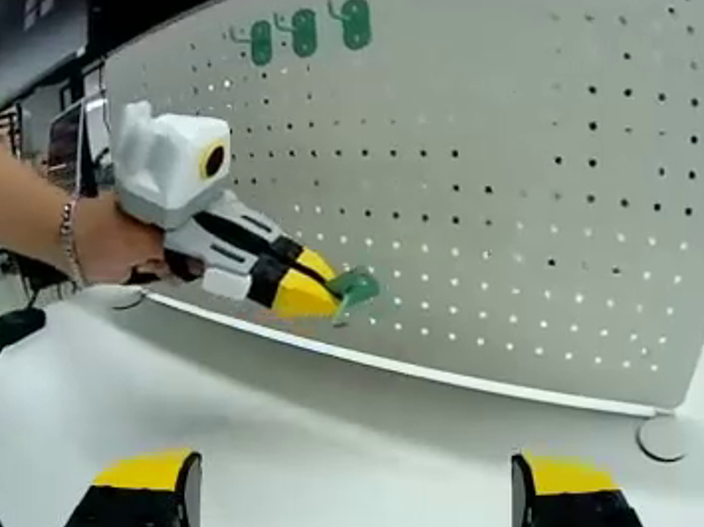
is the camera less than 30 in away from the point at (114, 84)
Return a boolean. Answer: true
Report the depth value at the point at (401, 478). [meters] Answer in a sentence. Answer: The distance between the lens and the point at (401, 478) is 0.269 m.
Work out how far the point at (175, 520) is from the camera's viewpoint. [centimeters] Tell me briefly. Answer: The point at (175, 520) sits 7.0 cm from the camera.
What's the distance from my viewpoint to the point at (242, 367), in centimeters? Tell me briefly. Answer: The point at (242, 367) is at a depth of 41.7 cm.
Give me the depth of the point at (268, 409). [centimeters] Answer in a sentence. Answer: The distance between the lens and the point at (268, 409) is 35.1 cm.
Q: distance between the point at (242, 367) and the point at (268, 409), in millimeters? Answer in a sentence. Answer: The vector from the point at (242, 367) to the point at (268, 409) has a length of 80 mm.
